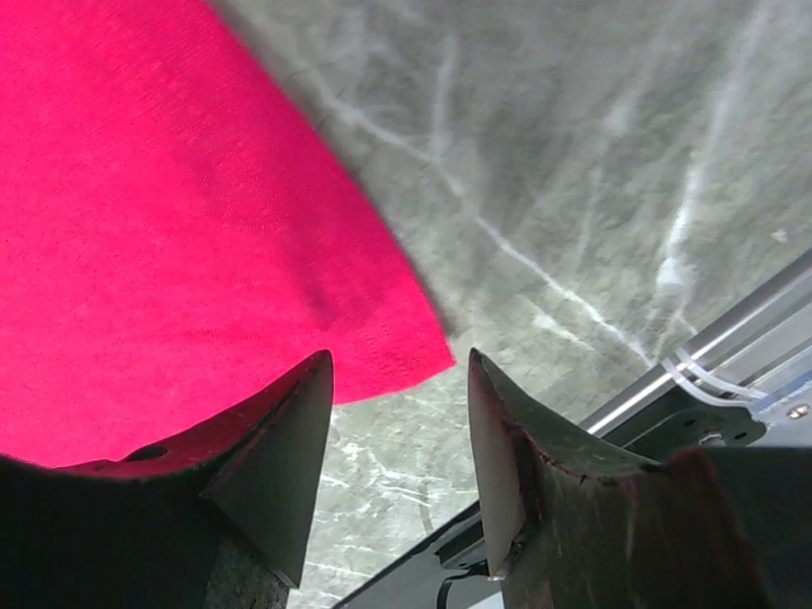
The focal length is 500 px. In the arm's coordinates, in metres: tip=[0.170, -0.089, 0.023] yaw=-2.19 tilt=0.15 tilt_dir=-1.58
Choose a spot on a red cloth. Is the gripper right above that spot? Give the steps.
Red cloth: at (190, 246)
Spot straight below the gripper: (393, 323)
Offset right in the picture ≈ -0.052 m
Offset up in the picture ≈ 0.038 m
Picture right, in the arm's axes = (cos(yaw), sin(yaw)) = (cos(-2.19), sin(-2.19)) = (-0.580, -0.814)
Picture up, in the arm's axes = (-sin(yaw), cos(yaw)) = (0.814, -0.580)
Move = offset right * picture right + offset up * picture up = -0.052 * (-0.580, -0.814) + 0.038 * (0.814, -0.580) = (0.061, 0.020) m
Target = tip + move = (0.170, -0.089) + (0.061, 0.020) = (0.231, -0.069) m
Length of the move = sqrt(0.061^2 + 0.020^2) = 0.064 m
Lined up (within 0.02 m)? 0.064 >= 0.02, so no
